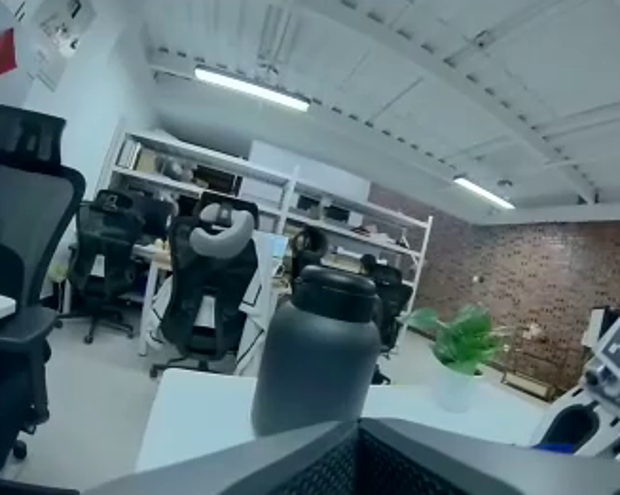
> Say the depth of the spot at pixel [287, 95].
Estimated at 259.7cm.
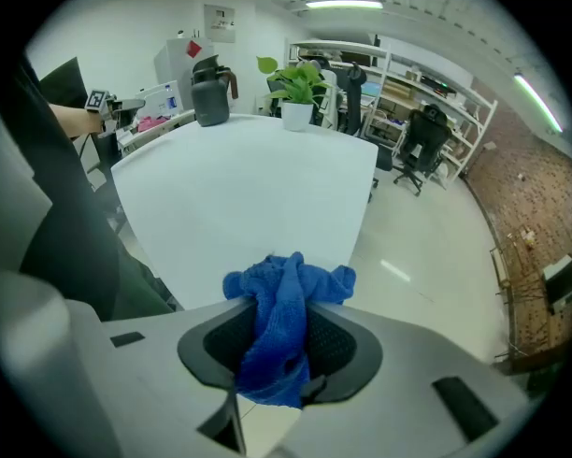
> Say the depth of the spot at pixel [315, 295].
Estimated at 10.1cm.
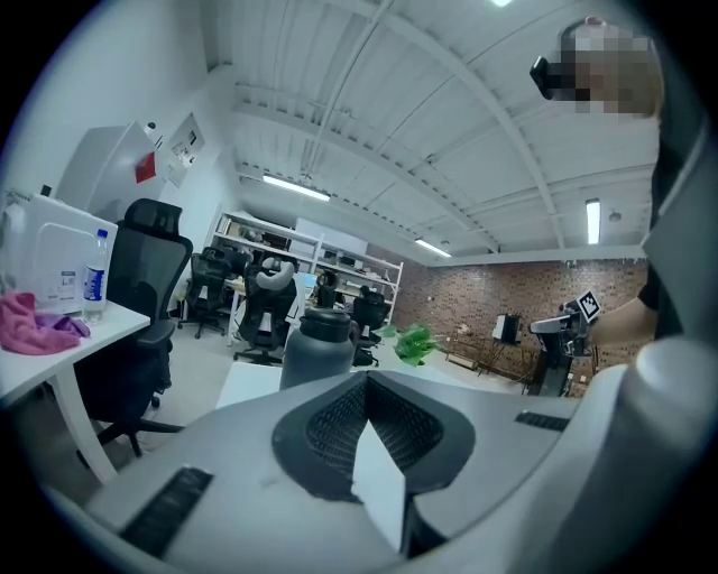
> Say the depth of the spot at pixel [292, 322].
Estimated at 136.0cm.
